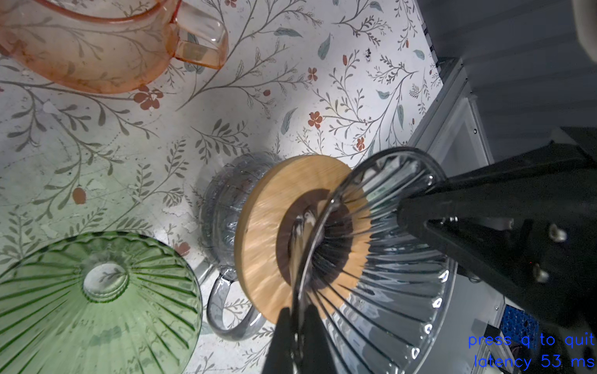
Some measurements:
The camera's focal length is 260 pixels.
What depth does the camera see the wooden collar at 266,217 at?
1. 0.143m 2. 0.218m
1
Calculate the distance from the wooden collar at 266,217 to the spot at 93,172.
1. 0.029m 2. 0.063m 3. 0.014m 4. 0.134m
4
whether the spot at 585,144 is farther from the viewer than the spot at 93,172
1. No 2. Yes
1
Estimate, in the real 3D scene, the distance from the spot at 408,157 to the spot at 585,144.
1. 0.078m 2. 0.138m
1
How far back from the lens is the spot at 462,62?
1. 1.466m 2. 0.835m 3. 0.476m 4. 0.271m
3
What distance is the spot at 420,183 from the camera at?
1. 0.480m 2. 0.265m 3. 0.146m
3
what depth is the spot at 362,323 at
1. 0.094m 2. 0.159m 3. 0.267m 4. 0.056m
2
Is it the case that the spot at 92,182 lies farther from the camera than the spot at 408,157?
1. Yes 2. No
1
